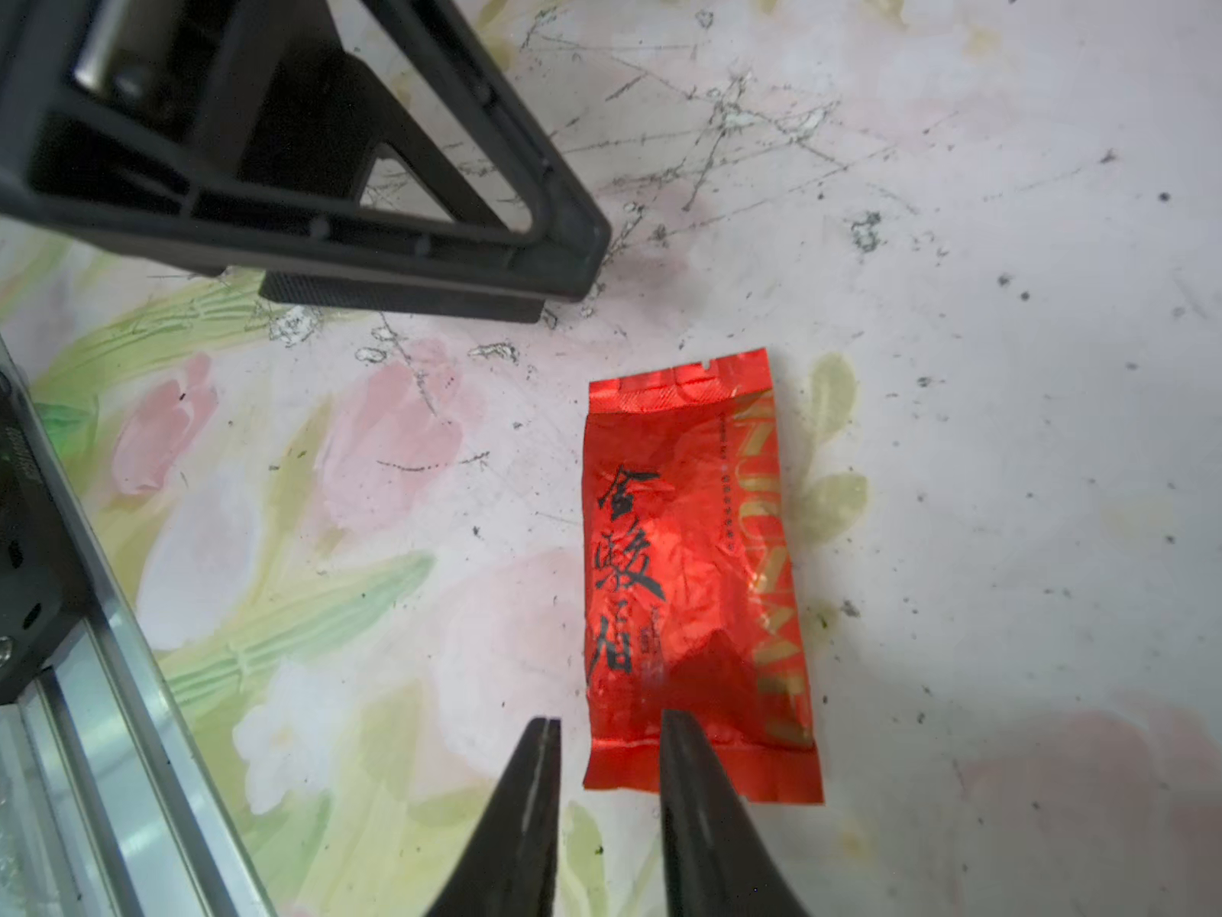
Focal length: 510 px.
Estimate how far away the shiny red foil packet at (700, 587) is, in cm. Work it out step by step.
Actual size ≈ 4.9 cm
Edge pixels: (585, 602), (793, 576)
Size in the image = √((793 − 585)² + (602 − 576)²) = 210 px
Distance from the camera = focal length × actual size / size in the image = 510 × 4.9 / 210 = 11.9 cm
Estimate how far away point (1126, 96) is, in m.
0.144
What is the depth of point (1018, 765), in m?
0.114
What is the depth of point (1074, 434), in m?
0.127
